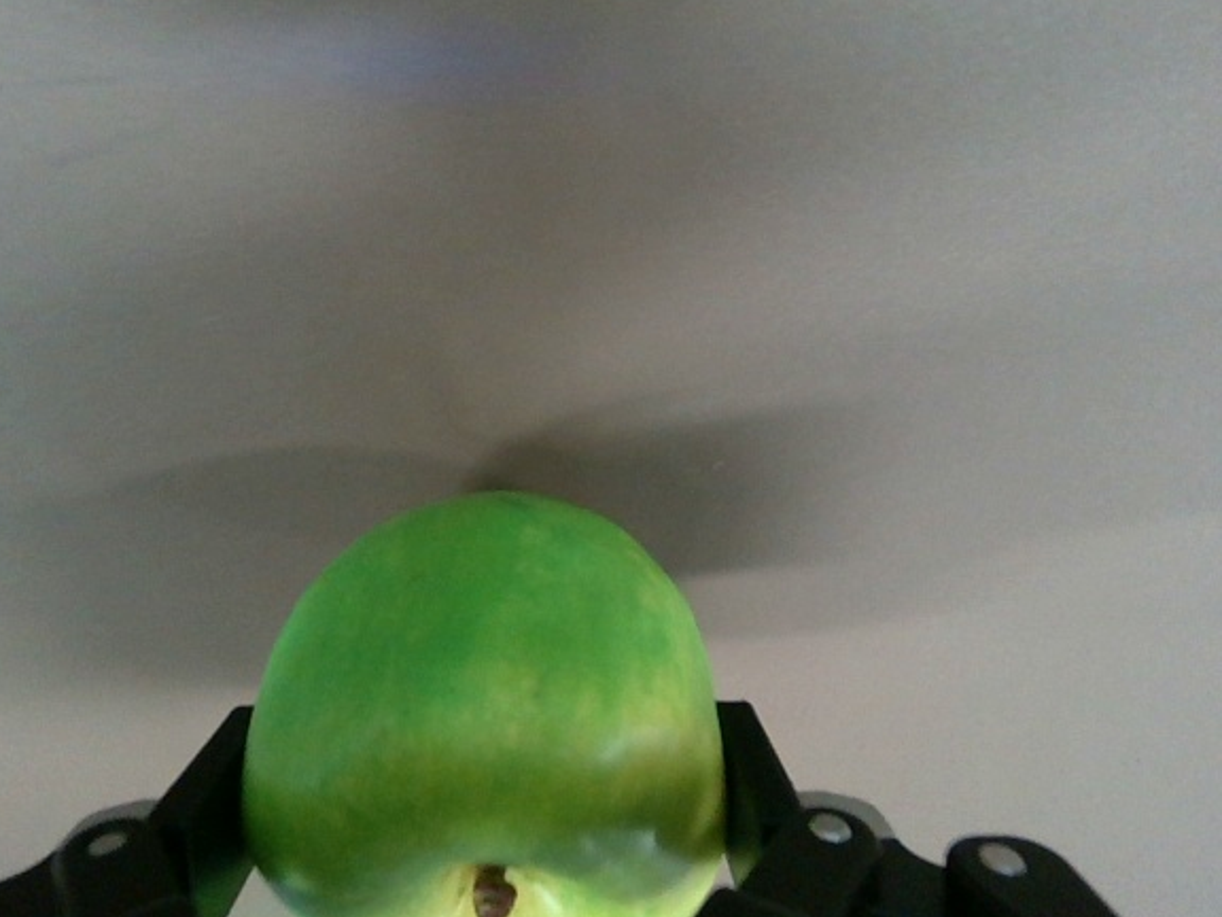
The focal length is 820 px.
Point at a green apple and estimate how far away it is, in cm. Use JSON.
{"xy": [484, 746], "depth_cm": 11.0}
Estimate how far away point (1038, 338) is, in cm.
15.0
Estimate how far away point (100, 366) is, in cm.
16.1
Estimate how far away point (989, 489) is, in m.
0.172
